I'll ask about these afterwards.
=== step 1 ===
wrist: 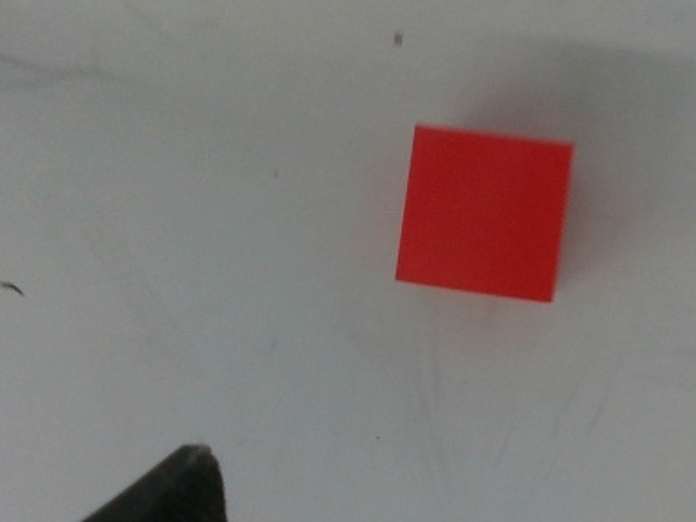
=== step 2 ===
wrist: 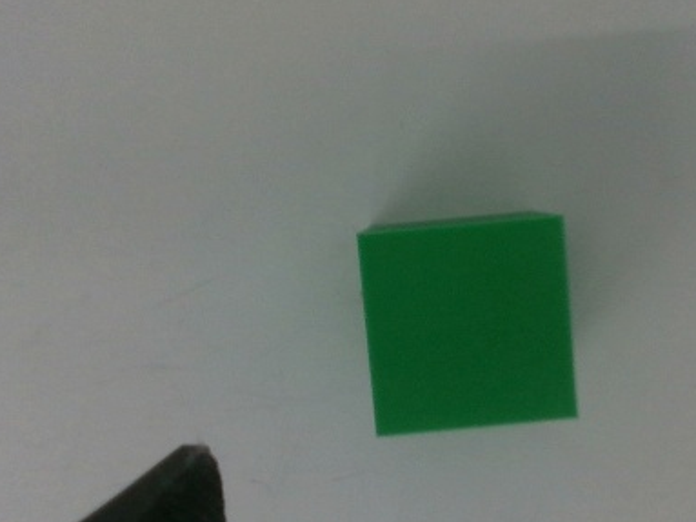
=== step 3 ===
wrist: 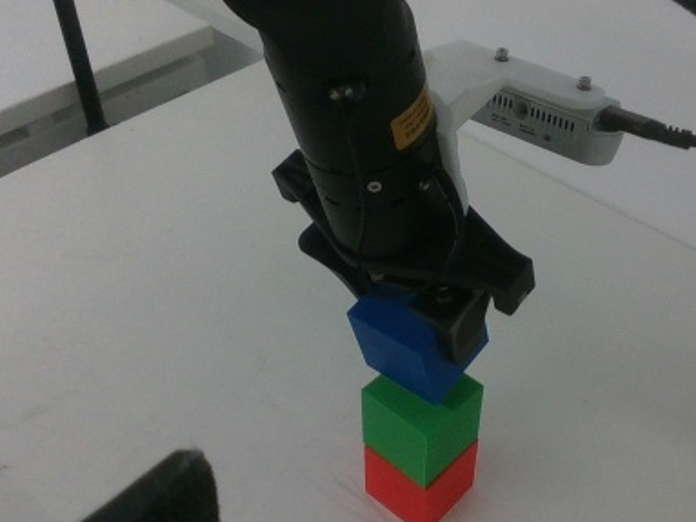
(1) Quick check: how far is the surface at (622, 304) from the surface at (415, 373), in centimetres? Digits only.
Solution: 30.0
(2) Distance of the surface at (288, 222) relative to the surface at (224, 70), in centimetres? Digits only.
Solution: 39.7
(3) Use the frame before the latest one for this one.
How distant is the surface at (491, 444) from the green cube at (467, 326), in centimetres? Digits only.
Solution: 6.8
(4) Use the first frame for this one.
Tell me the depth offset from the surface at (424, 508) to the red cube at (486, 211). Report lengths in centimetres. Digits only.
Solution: -5.3
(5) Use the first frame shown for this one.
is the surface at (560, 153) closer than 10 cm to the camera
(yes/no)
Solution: no
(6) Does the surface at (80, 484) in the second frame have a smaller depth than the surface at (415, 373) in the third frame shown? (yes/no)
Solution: yes
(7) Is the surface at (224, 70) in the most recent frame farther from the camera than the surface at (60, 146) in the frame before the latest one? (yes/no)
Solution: yes
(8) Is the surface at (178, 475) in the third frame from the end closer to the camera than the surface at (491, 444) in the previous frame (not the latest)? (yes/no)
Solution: yes
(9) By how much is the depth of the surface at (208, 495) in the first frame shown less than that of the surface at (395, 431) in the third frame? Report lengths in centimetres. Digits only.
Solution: 34.2
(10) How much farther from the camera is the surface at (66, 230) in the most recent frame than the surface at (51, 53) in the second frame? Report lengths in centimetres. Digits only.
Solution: 47.1
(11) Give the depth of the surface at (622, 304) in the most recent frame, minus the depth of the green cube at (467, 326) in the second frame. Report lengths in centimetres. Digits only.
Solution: 45.7
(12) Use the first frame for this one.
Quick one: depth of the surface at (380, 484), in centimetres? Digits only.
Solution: 30.3
